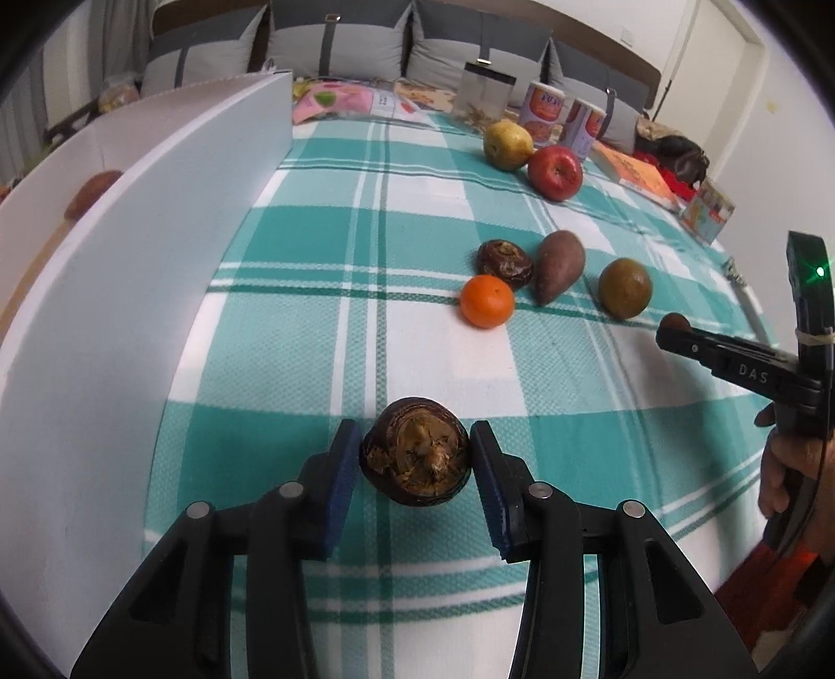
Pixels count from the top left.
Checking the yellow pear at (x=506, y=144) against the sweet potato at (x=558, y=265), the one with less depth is the sweet potato.
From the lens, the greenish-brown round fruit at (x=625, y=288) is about 20.7 centimetres away.
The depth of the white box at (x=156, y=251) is 11.4 centimetres.
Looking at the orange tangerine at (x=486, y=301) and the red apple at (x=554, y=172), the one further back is the red apple.
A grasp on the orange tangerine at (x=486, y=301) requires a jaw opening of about 3.4 centimetres.
